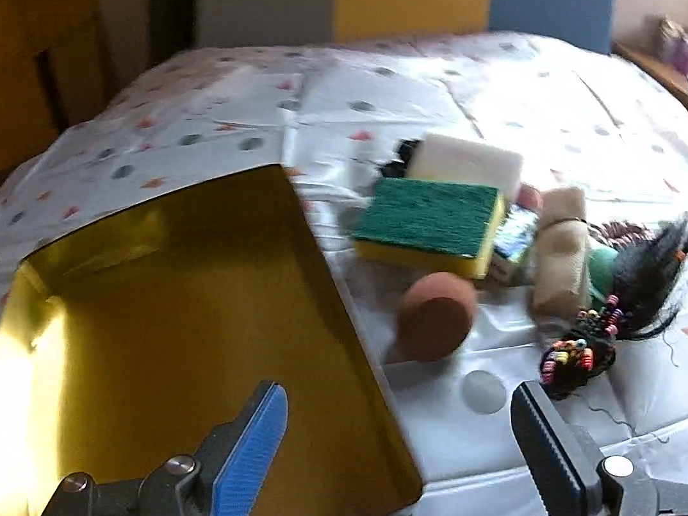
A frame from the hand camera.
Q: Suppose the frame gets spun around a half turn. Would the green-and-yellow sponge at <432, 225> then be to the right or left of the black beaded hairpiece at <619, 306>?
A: right
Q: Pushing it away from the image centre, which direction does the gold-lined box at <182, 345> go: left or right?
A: left
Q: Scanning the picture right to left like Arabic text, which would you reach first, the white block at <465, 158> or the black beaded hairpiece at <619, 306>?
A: the black beaded hairpiece
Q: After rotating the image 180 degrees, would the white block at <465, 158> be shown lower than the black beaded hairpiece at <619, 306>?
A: yes
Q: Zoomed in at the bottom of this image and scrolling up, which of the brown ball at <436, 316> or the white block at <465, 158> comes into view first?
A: the brown ball
